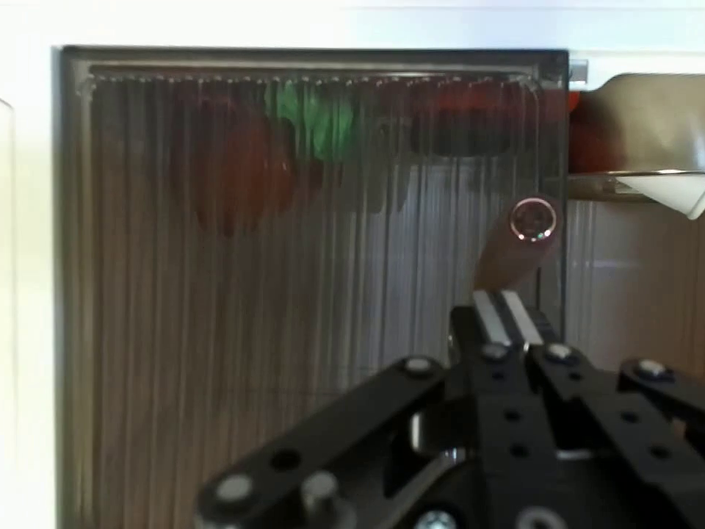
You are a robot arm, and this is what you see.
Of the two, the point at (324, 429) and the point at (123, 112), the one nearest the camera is the point at (324, 429).
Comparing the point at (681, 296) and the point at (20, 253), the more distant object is the point at (681, 296).
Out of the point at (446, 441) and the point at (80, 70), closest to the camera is the point at (446, 441).
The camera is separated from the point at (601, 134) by 13in.
